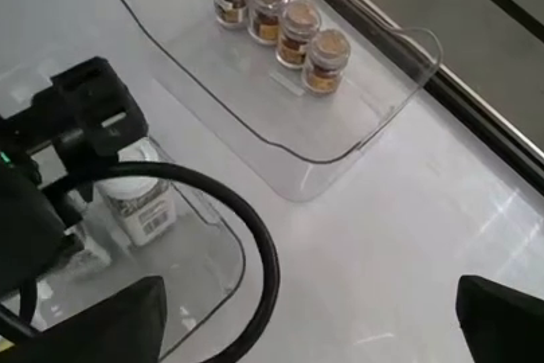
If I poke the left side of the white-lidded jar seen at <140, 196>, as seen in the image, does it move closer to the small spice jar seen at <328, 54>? yes
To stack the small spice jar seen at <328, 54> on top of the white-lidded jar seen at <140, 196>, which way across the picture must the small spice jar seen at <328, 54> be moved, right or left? left
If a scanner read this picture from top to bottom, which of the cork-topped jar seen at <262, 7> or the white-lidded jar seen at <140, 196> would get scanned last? the white-lidded jar
